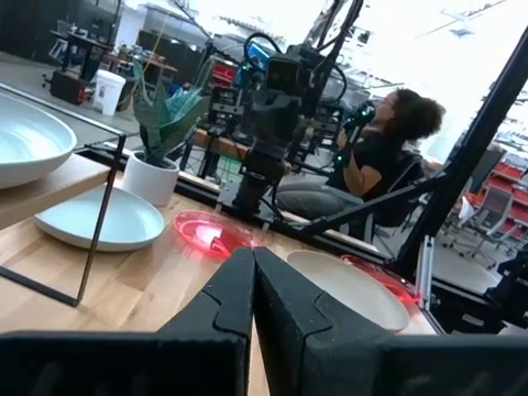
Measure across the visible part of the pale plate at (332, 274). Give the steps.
True size ≈ 19.9 cm
Edge pixels: (298, 251), (407, 324)
Apparent size = √((407 − 298)² + (324 − 251)²) = 131 px
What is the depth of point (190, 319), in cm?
6.2
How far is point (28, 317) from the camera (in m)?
0.31
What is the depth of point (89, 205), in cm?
53.4
